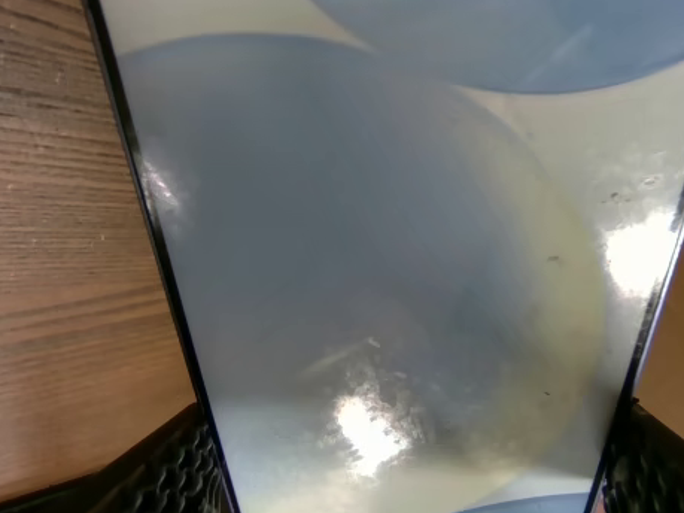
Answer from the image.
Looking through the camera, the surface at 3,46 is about 13.7 cm away.
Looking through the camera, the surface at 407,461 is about 9.0 cm away.
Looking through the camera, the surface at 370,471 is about 9.2 cm away.
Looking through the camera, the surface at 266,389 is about 8.4 cm away.
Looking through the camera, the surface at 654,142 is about 5.9 cm away.
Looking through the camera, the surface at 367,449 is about 8.9 cm away.
